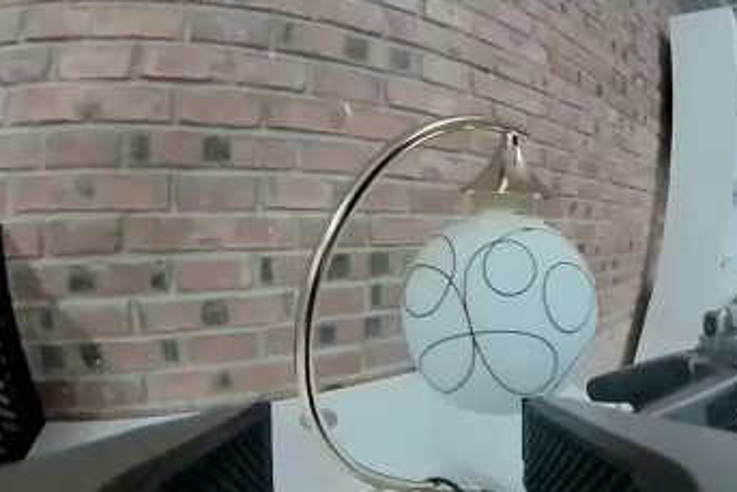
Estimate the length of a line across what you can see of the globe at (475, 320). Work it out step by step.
Physical size ≈ 11.5 cm
Endpoints: (410, 353), (587, 265)
Size in the image = √((587 − 410)² + (353 − 265)²) = 198 px
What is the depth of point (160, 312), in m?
0.40
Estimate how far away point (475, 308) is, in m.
0.16
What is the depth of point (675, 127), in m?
0.96
